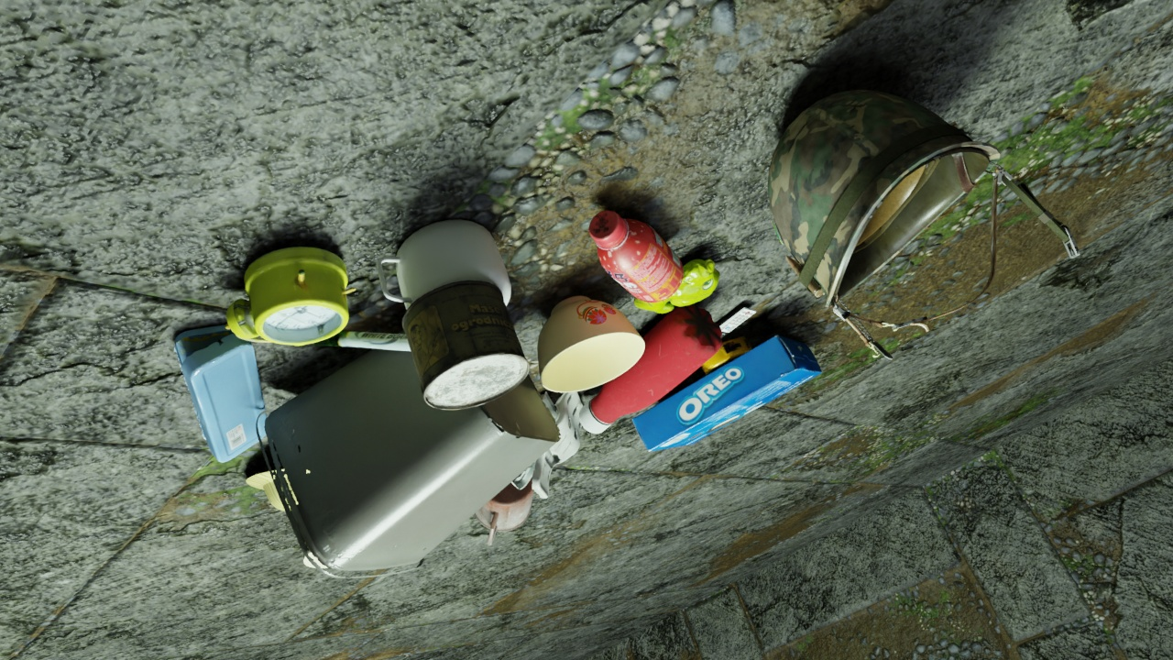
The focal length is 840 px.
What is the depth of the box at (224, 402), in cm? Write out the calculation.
Opposite edges: (205, 326), (246, 450)
Physical size ≈ 12.7 cm
Size in the image = √((246 − 205)² + (450 − 326)²) = 131 px
Depth = focal length × physical size / size in the image = 840 × 12.7 / 131 = 81.4 cm
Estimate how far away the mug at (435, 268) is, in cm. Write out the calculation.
Opposite edges: (377, 262), (505, 264)
Physical size ≈ 11.3 cm
Size in the image = √((505 − 377)² + (264 − 262)²) = 128 px
Depth = focal length × physical size / size in the image = 840 × 11.3 / 128 = 74.2 cm
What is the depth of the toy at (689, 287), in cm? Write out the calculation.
Opposite edges: (640, 309), (712, 260)
Physical size ≈ 9.7 cm
Size in the image = √((712 − 640)² + (309 − 260)²) = 87 px
Depth = focal length × physical size / size in the image = 840 × 9.7 / 87 = 93.7 cm
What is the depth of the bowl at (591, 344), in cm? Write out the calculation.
Opposite edges: (538, 345), (645, 345)
Physical size ≈ 11.6 cm
Size in the image = 645 − 538 = 107 px
Depth = focal length × physical size / size in the image = 840 × 11.6 / 107 = 91.1 cm
